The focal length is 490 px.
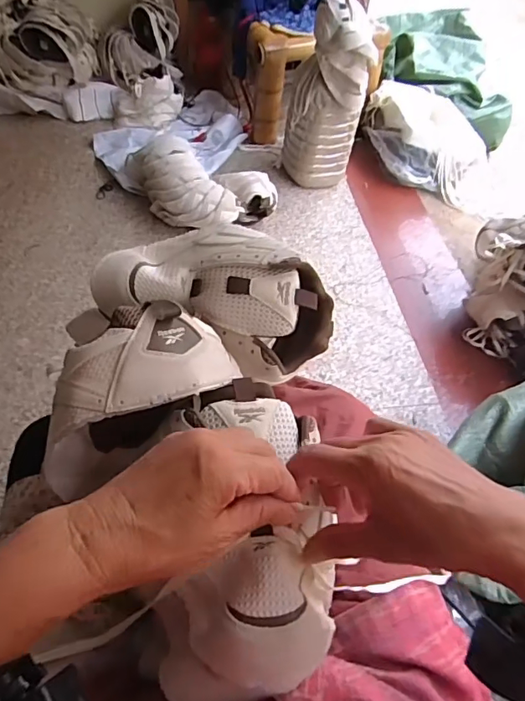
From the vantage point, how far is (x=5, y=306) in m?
1.090

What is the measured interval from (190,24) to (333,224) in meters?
0.961

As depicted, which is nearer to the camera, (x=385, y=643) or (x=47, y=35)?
(x=385, y=643)

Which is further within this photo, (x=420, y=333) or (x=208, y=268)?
(x=420, y=333)

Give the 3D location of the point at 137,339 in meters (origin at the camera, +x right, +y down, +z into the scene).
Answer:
(-0.087, -0.008, 0.341)

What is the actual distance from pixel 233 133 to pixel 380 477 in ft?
4.884

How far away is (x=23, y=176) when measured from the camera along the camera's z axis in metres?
1.390

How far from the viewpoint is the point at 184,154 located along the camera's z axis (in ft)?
4.139

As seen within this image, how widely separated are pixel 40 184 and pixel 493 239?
119.7cm

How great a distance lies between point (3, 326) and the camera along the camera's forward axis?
1.060 m

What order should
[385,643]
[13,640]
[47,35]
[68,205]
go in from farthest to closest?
[47,35]
[68,205]
[385,643]
[13,640]

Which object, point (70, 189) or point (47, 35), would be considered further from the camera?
point (47, 35)

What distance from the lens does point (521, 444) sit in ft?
2.748

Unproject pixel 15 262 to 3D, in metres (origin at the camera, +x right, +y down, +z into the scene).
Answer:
(-0.591, -0.211, 1.173)

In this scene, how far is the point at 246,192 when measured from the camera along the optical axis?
127.3cm

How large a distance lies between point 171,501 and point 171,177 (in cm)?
110.1

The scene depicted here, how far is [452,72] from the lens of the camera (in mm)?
1721

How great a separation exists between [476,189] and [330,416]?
4.294 ft

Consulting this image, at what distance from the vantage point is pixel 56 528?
0.800ft

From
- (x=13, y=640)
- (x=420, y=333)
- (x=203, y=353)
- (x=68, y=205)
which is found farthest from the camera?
(x=68, y=205)

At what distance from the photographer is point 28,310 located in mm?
1096

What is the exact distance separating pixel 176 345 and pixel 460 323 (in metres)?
1.002

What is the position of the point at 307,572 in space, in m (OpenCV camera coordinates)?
(0.031, 0.152, 0.340)
